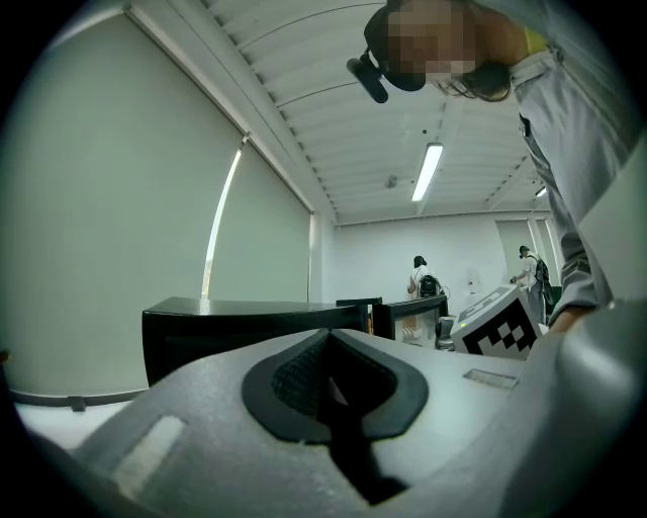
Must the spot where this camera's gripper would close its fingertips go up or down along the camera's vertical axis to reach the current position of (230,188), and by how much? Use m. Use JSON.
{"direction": "up", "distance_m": 0.649}

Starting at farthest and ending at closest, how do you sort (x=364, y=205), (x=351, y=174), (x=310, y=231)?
(x=364, y=205), (x=310, y=231), (x=351, y=174)

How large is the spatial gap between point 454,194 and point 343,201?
241.7cm

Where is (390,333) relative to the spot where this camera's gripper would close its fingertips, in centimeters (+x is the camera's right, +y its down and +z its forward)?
(12.9, 10.8, 17.8)

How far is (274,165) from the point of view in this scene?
168.7 centimetres

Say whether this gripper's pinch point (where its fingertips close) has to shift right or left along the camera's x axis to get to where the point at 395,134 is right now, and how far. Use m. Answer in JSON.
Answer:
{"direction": "right", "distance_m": 0.885}

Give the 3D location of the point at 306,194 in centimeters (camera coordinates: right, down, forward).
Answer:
(-30.3, -101.5, 236.8)

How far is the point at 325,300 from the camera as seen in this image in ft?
8.605

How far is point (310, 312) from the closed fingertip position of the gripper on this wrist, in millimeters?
119

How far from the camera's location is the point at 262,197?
1.546 m

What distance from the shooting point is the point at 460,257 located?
106.60 inches

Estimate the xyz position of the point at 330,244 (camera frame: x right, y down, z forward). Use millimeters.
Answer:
(97, -269, 3188)

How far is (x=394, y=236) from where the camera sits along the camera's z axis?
3256 mm

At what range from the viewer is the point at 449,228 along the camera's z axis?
9.562 ft

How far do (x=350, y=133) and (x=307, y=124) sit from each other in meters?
0.531

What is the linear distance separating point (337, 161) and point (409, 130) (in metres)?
1.092

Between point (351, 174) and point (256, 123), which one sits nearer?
point (256, 123)

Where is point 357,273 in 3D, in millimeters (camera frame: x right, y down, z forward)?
(699, 364, 3293)

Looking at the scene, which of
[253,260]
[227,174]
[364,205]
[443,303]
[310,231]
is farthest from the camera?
[364,205]

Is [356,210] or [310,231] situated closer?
[310,231]

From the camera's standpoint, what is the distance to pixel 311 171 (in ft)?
7.228

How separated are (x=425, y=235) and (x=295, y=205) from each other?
9.248 ft

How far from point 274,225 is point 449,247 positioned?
11.540ft

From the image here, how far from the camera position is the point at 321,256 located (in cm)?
265.2

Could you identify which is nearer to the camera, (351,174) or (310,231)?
(351,174)

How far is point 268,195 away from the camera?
165.2 centimetres

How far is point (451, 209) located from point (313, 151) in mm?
3237
